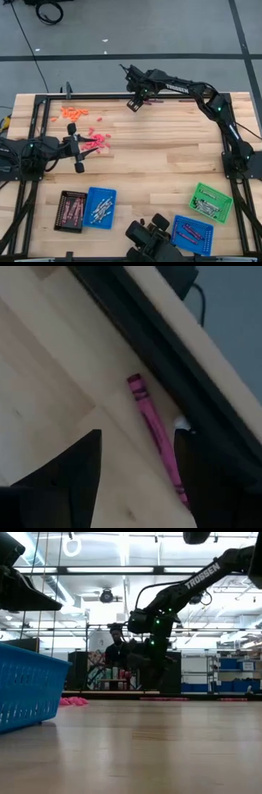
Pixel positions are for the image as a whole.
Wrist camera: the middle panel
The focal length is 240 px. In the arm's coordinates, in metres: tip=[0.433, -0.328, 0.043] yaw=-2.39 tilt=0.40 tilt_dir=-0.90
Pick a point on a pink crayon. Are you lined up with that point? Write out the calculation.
Pink crayon: at (153, 426)
Spot straight below the gripper: (133, 430)
Error right in the image ≈ 0.012 m
Error up in the image ≈ 0.003 m
Image right, in the arm's axes = (cos(yaw), sin(yaw)) = (cos(-2.39), sin(-2.39)) = (-0.731, -0.683)
Image up, in the arm's axes = (-sin(yaw), cos(yaw)) = (0.683, -0.731)
Move = error right * image right + error up * image up = 0.012 * (-0.731, -0.683) + 0.003 * (0.683, -0.731) = (-0.007, -0.010) m
Goal = tip + move = (0.433, -0.328) + (-0.007, -0.010) = (0.426, -0.338) m
Distance to move = sqrt((-0.007)^2 + (-0.010)^2) = 0.012 m
Lined up (within 0.02 m)? 0.012 < 0.02, so yes
